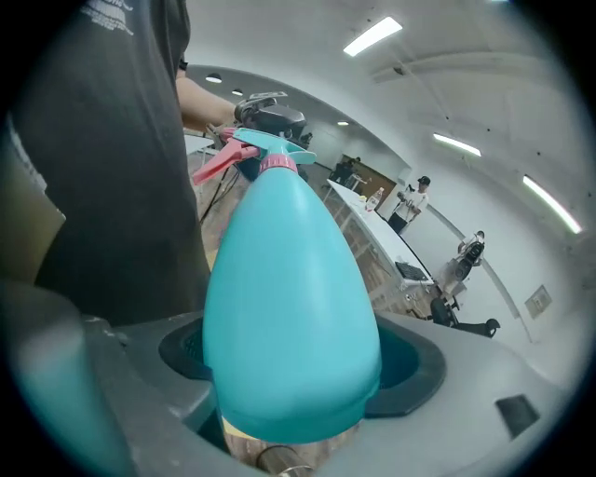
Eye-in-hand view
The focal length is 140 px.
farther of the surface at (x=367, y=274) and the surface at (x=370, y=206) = the surface at (x=367, y=274)
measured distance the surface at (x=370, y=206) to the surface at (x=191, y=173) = 11ft
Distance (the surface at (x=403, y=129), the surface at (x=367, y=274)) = 18ft
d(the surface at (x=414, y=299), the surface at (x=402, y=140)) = 18ft
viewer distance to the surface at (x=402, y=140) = 13ft
